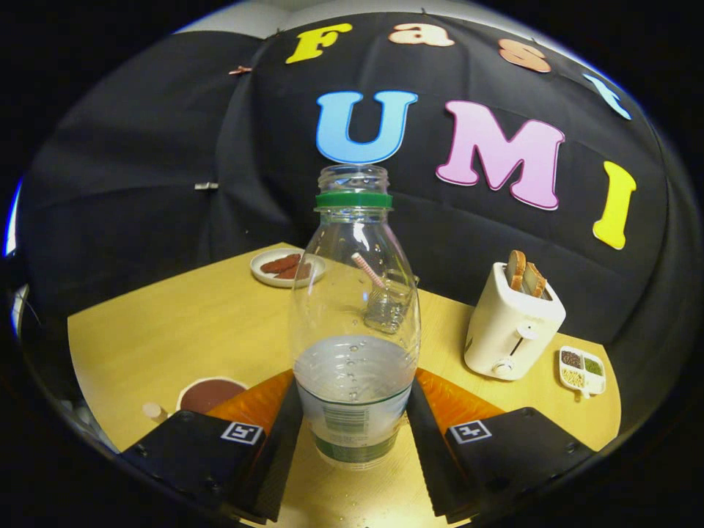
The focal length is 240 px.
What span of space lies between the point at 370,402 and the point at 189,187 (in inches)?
39.23

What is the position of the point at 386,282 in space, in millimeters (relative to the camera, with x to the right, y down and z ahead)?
(13, 8, 91)

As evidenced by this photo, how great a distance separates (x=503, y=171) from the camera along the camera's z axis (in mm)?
475

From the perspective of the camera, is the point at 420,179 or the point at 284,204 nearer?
the point at 420,179

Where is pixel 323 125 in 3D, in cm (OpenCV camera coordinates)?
(-9.3, -50.5, 64.1)

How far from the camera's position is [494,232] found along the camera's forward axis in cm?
53.6

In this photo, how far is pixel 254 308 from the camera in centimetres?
43.5

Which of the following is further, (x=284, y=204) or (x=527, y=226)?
(x=284, y=204)

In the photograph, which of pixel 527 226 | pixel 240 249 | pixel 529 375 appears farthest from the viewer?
pixel 240 249

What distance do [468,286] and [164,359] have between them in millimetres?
713

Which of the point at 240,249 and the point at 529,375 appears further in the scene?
the point at 240,249

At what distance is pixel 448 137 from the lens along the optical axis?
508 mm

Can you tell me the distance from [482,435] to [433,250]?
1.994 ft

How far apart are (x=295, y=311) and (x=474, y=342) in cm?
32.2

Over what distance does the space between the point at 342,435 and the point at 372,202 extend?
12.9cm

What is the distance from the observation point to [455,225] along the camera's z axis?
579mm

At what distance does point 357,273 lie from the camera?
90 mm

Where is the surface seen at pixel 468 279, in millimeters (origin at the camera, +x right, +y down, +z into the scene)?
(318, 47, 604)

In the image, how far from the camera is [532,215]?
475 mm

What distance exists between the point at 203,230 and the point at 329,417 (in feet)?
3.252

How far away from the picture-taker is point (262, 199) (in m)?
0.836

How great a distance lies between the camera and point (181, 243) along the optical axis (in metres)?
0.774

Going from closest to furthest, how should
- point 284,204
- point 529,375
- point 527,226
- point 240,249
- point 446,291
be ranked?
1. point 529,375
2. point 527,226
3. point 446,291
4. point 284,204
5. point 240,249
